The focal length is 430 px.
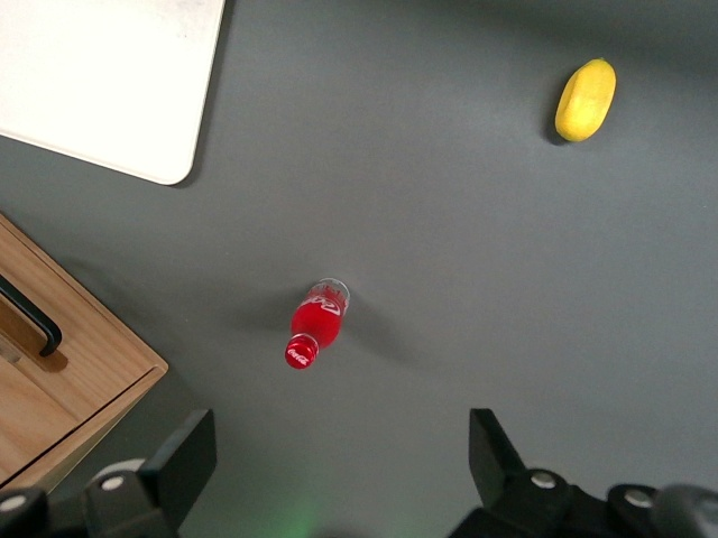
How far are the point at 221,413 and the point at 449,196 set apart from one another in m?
0.448

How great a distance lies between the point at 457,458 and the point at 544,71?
20.98 inches

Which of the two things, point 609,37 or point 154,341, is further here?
point 154,341

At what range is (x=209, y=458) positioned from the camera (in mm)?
141

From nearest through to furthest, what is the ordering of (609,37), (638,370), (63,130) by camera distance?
1. (609,37)
2. (63,130)
3. (638,370)

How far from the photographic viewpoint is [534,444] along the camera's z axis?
0.618 m

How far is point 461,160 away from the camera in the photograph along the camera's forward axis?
534mm

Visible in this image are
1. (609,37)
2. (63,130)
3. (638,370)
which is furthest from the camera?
(638,370)

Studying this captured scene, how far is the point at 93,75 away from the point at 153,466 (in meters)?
0.583

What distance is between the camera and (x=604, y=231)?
54.5 cm

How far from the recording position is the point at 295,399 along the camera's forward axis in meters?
0.622

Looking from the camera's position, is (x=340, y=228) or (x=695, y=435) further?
(x=695, y=435)

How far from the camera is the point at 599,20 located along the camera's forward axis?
19.38 inches

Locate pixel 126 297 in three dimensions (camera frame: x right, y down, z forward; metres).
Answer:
(-0.332, 0.039, 0.600)

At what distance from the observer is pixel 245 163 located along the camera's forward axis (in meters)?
0.548

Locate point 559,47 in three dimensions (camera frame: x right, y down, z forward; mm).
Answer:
(228, -260, 500)

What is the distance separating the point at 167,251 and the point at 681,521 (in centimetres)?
59.9

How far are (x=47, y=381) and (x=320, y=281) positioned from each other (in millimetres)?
319

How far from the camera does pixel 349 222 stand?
559 mm

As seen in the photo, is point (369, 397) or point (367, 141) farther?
point (369, 397)

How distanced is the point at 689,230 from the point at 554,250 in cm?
16.8

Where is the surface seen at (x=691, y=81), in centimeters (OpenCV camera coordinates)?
(38.3, -22.1, 50.2)

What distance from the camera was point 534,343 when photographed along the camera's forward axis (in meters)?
0.583
